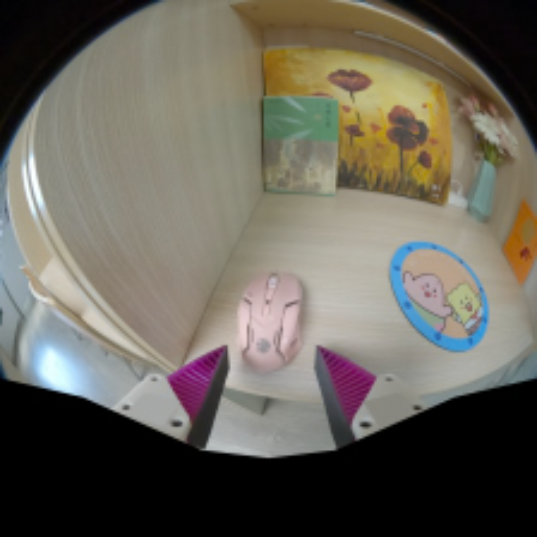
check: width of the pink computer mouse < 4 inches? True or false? true
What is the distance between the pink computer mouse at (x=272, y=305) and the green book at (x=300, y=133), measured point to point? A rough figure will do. My estimate is 15 inches.
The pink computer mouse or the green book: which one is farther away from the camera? My answer is the green book.
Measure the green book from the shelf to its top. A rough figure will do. Its top is 9 inches up.
